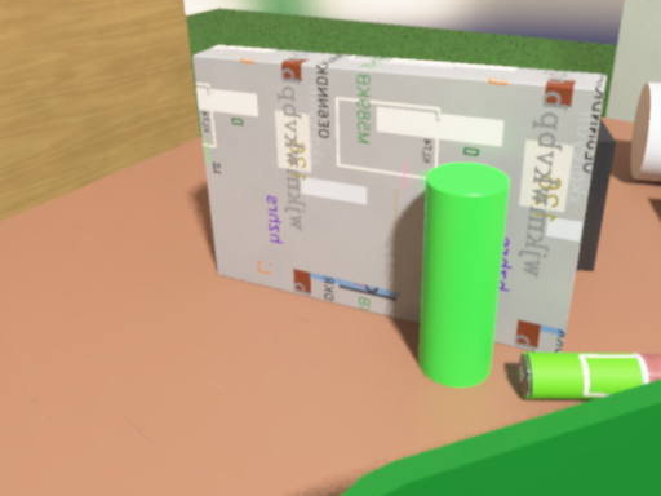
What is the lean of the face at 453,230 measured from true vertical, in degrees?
0 degrees
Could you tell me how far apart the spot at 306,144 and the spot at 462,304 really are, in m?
0.101 m
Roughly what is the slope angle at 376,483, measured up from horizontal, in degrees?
0 degrees
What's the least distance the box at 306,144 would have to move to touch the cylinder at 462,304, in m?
0.005 m
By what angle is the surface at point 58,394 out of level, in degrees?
0 degrees
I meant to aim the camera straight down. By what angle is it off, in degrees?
60 degrees
